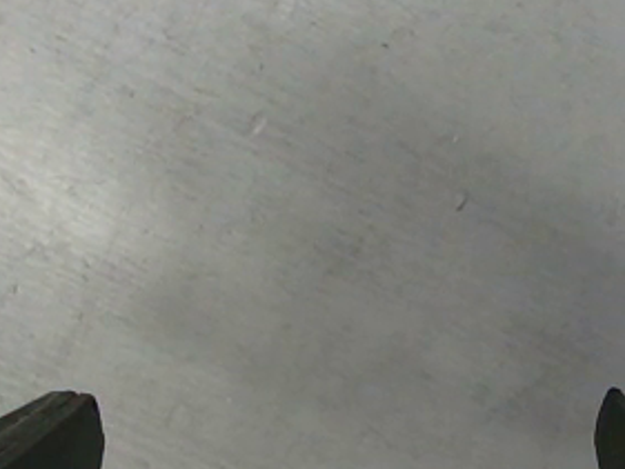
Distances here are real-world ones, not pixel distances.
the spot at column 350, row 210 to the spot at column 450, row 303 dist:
3.6 cm
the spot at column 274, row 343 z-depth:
22.6 cm
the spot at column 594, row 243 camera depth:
22.1 cm
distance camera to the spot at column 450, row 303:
22.4 cm
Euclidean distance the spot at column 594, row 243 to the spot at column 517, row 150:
3.2 cm
